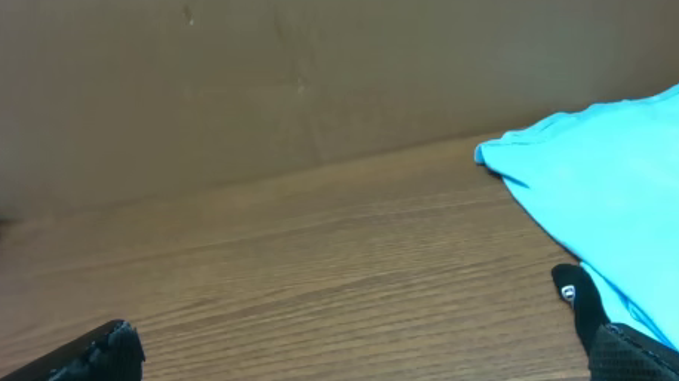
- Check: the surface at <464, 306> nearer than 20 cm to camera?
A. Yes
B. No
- B.
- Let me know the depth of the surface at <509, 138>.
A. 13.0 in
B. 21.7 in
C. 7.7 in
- B.
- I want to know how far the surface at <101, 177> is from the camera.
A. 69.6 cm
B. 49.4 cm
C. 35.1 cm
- A.
